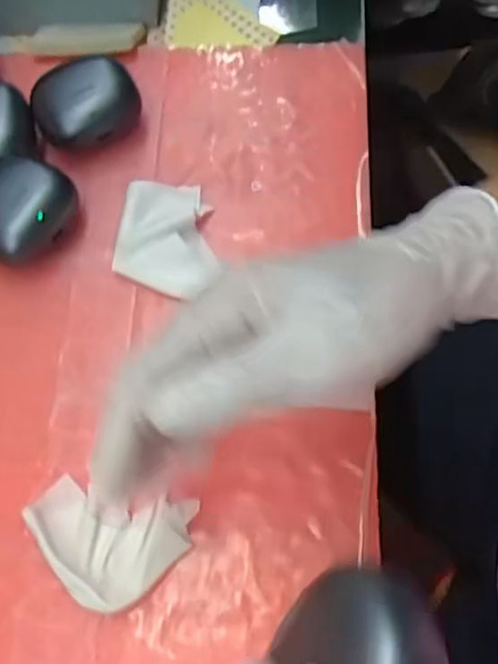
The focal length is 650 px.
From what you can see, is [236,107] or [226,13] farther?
[226,13]

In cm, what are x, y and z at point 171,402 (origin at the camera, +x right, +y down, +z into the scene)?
(-2.3, 2.1, 19.3)

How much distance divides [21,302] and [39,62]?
6.38 inches

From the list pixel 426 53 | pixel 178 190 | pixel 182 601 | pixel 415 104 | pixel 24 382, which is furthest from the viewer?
pixel 426 53

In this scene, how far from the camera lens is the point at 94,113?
355 millimetres

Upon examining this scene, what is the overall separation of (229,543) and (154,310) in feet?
0.39

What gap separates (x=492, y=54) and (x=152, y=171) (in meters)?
0.42

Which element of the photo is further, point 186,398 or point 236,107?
point 236,107

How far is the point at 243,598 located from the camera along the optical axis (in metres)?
0.27

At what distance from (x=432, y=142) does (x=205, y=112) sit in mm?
343

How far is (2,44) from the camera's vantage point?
427 millimetres

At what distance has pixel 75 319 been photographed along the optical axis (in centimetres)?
33.5

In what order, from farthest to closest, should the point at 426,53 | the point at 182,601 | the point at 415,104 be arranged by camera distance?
1. the point at 426,53
2. the point at 415,104
3. the point at 182,601

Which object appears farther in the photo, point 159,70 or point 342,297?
point 159,70

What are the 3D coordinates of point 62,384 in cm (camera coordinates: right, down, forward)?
(-9.1, 2.6, 32.2)

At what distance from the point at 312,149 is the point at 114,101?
0.366ft

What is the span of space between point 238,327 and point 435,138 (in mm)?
509

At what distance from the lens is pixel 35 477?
30.1 centimetres

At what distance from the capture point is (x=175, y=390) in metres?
0.19

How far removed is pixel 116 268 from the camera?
337 mm

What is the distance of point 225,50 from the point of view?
0.41 meters

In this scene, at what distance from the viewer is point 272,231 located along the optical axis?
0.34m

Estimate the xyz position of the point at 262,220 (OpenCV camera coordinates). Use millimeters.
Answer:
(8, -60, 349)
